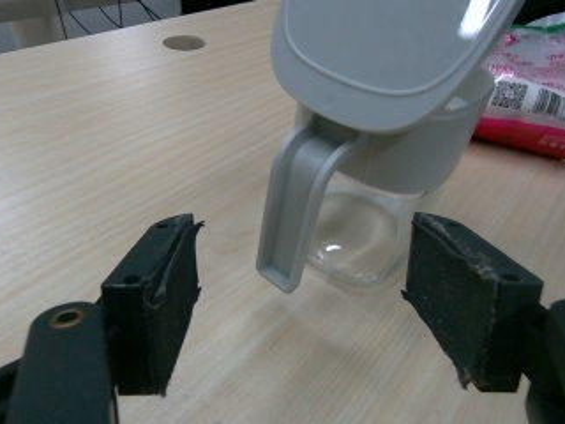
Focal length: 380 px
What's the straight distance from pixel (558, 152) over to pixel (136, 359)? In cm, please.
around 35.6 cm
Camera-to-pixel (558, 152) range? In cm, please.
around 31.2 cm
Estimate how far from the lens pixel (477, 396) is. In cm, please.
around 16.9 cm
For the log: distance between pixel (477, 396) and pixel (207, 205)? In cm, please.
around 17.4 cm
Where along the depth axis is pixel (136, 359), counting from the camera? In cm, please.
around 6.8 cm
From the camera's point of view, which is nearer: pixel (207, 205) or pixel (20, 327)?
pixel (20, 327)
